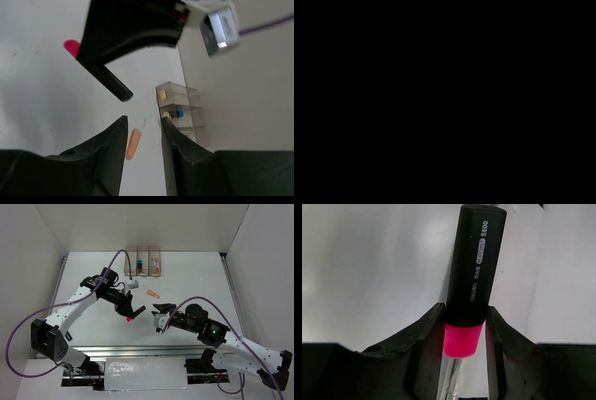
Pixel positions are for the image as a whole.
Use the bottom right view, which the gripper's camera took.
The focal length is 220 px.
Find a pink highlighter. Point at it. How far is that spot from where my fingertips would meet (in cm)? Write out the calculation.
Where the fingertips would meet: at (464, 309), depth ~ 14.9 cm
Pink highlighter: at (472, 278), depth ~ 12.4 cm
Ahead = object depth - fingertip depth = 12.4 - 14.9 = -2.5 cm
Right of the fingertips ~ 0.6 cm
Down from the fingertips ~ -2.0 cm
Total distance = sqrt(ahead**2 + right**2 + down**2) = sqrt((-2.5)**2 + 0.6**2 + (-2.0)**2) = 3.3 cm
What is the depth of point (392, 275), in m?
0.312
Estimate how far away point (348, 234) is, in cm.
27.8
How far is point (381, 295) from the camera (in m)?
0.304
